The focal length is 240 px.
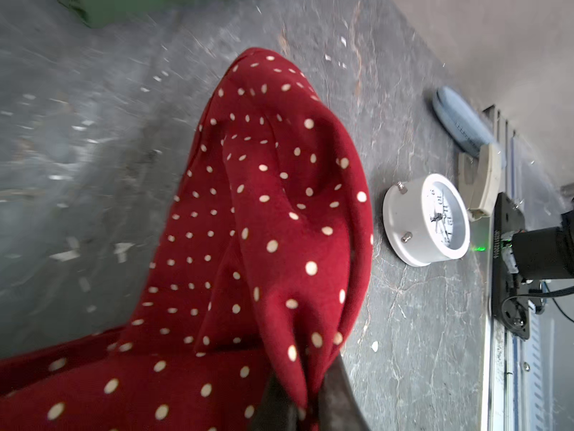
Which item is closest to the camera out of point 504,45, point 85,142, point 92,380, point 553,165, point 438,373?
point 92,380

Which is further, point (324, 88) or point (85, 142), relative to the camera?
point (324, 88)

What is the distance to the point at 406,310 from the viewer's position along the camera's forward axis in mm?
232

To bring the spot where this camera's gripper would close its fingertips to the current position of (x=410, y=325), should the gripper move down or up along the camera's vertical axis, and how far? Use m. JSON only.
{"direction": "down", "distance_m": 0.054}

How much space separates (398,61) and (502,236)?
28.8 centimetres

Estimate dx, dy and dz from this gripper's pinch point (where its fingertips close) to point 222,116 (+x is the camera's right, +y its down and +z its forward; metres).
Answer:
(-0.040, -0.092, 0.021)

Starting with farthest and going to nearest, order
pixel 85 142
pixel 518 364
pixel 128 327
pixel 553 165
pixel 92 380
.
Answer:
pixel 553 165 > pixel 518 364 > pixel 85 142 > pixel 128 327 > pixel 92 380

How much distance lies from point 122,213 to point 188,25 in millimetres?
158

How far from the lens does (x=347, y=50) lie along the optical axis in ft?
0.962

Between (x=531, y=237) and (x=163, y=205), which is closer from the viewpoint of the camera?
(x=163, y=205)

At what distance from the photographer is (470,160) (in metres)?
0.342

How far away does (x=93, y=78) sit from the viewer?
168mm

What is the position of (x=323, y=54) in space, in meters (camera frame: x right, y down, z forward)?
(0.044, -0.177, 0.272)

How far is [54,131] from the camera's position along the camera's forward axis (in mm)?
153

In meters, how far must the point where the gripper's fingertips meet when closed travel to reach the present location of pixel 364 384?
0.139

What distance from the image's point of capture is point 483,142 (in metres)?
0.335

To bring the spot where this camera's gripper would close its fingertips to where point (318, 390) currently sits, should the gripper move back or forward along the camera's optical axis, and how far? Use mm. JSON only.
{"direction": "back", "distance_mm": 32}

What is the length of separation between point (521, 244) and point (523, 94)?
318 millimetres

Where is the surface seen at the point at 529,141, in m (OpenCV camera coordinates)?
(0.530, -0.151, 0.472)

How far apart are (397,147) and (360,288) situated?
26.4 centimetres

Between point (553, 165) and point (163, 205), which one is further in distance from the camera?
point (553, 165)

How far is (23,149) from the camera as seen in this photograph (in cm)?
14.6

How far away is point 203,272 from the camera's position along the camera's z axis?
0.153m

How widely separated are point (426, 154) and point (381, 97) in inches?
3.76

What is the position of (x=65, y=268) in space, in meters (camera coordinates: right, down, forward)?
(-0.117, 0.026, 0.141)

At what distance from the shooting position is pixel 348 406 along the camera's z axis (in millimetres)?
62

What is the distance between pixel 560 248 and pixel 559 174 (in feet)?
1.286
